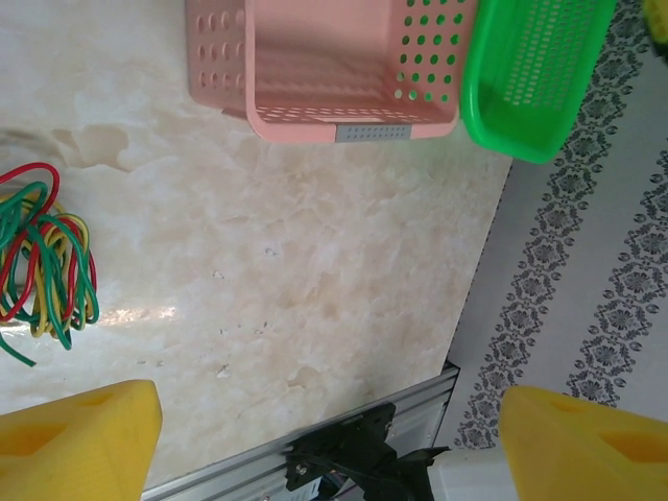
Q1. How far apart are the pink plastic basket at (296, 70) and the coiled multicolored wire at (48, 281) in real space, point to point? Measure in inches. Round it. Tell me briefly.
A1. Around 9 in, point to point.

